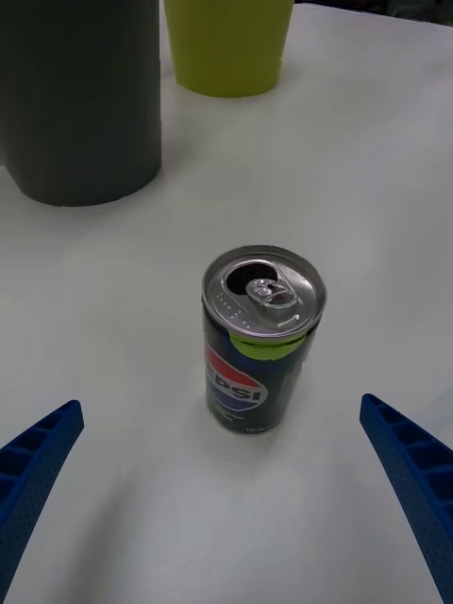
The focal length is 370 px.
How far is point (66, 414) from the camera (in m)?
0.154
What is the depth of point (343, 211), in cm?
36.5
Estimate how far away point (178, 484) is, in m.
0.206
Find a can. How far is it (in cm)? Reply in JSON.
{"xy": [261, 340], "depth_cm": 14.6}
